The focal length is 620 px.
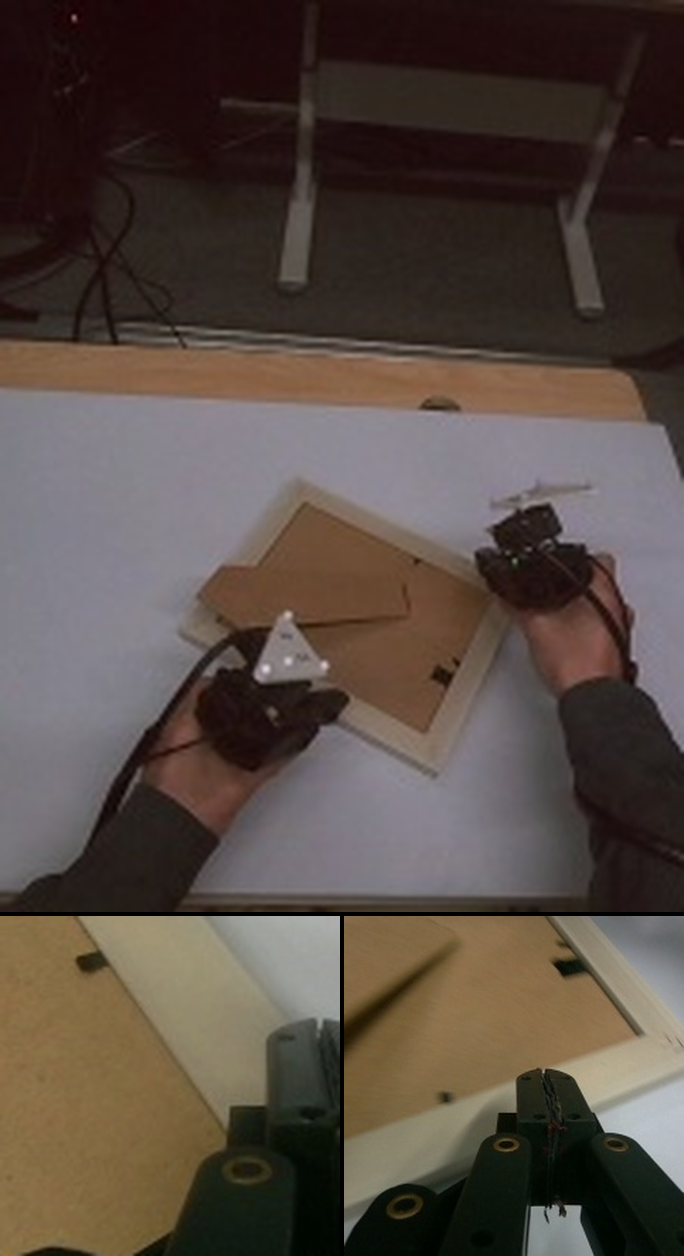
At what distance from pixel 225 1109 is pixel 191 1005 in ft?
0.089

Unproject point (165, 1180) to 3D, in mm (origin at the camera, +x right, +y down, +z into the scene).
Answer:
(0, 18, 122)

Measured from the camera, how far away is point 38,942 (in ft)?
0.491

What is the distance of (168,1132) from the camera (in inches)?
4.99

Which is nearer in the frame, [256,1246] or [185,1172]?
[256,1246]

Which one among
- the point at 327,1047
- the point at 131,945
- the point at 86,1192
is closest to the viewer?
the point at 327,1047

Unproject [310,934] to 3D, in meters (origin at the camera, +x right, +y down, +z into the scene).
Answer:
(0.036, -0.039, 0.153)

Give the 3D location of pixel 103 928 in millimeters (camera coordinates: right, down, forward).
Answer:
(-15, -38, 149)

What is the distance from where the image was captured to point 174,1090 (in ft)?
0.432

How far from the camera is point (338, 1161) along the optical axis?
77 mm

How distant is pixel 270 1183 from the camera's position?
0.069 metres

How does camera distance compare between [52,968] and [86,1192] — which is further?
[52,968]

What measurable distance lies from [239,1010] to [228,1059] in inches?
0.52

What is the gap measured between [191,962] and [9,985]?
0.041 meters

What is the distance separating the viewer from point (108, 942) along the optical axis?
146mm

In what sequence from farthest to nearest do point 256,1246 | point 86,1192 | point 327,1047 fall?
point 86,1192, point 327,1047, point 256,1246

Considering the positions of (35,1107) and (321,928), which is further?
(321,928)

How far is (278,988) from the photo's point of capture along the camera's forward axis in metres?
0.149

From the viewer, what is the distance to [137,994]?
139 mm

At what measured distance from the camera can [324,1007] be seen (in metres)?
0.147

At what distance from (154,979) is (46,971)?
0.025 metres

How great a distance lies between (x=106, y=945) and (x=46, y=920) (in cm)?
1.8

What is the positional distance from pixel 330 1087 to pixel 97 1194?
54 millimetres
